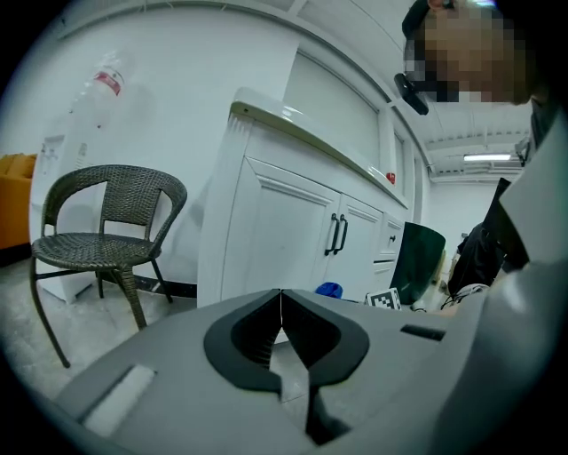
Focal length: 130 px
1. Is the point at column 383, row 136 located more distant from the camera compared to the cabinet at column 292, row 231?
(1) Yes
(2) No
1
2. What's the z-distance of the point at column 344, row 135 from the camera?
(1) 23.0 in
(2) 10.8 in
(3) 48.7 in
3
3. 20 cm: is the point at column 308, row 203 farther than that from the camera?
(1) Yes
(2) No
1
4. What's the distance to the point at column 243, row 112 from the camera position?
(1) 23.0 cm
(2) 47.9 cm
1
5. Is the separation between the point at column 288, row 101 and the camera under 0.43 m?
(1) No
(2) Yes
1
